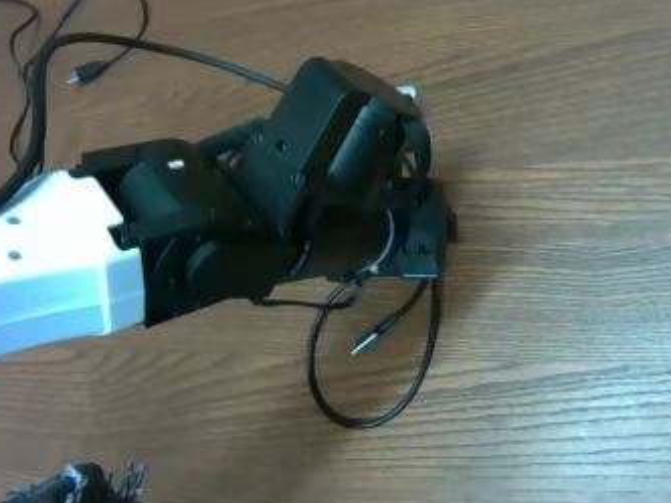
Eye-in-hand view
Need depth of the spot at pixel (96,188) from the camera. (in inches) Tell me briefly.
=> The spot at pixel (96,188) has a depth from the camera of 12.4 in.
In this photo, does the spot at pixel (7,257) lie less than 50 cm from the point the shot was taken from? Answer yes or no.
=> Yes.
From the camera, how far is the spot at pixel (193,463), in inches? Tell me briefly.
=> In camera coordinates, the spot at pixel (193,463) has a depth of 23.3 in.
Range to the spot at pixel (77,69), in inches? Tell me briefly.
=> The spot at pixel (77,69) has a depth from the camera of 32.4 in.
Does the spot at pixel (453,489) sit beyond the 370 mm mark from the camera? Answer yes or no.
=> Yes.
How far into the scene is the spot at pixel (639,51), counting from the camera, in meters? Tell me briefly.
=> The spot at pixel (639,51) has a depth from the camera of 0.511 m.
